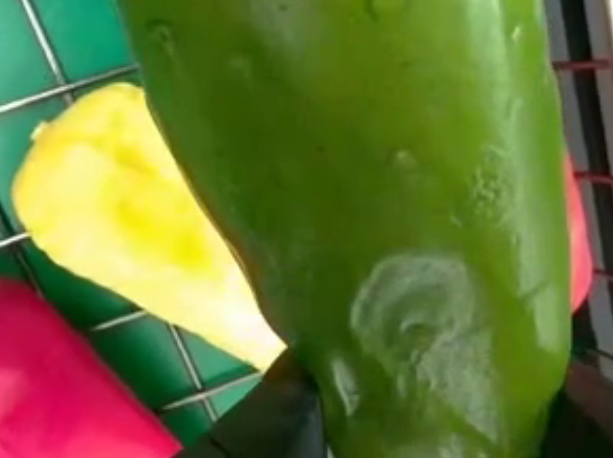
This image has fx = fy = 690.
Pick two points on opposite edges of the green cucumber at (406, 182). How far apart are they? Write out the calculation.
True size ≈ 4.5 cm
Endpoints: (239, 256), (558, 117)
Apparent size = sqrt((558 - 239)^2 + (256 - 117)^2) = 348 px
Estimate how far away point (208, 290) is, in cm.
14.2
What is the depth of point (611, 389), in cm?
9.2
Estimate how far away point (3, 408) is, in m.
0.145
